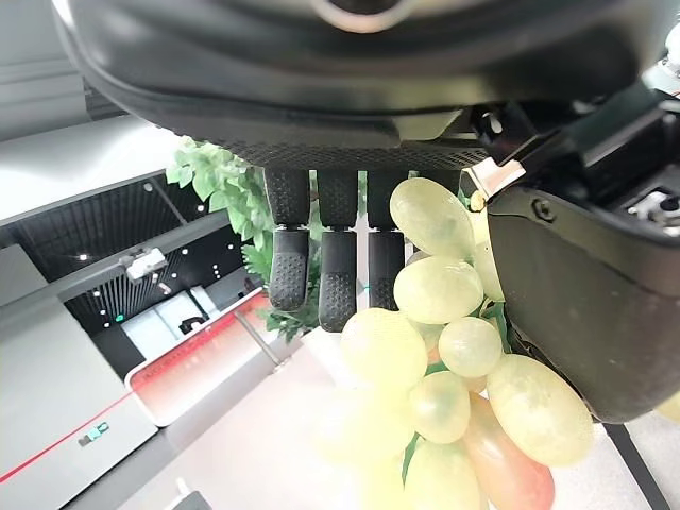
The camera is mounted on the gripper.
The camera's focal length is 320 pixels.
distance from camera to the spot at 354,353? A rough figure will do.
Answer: 0.09 metres
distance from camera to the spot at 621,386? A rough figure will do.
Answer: 0.07 metres
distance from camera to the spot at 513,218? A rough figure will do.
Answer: 0.07 metres
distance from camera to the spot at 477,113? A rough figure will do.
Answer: 0.06 metres
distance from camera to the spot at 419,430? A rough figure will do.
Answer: 0.09 metres
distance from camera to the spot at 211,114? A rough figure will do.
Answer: 0.06 metres
